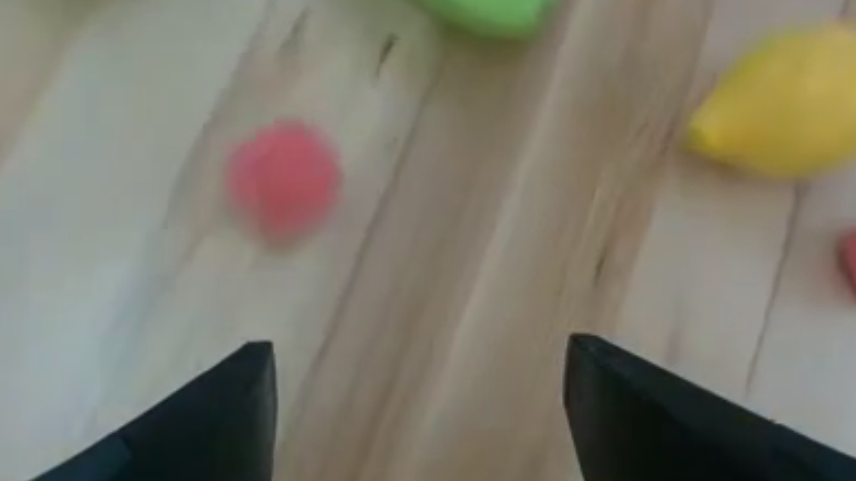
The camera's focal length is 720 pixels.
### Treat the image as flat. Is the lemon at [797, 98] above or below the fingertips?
above

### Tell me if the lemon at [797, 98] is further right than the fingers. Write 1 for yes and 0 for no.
1

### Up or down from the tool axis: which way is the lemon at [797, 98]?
up

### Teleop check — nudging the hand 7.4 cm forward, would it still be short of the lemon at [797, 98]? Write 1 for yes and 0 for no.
1

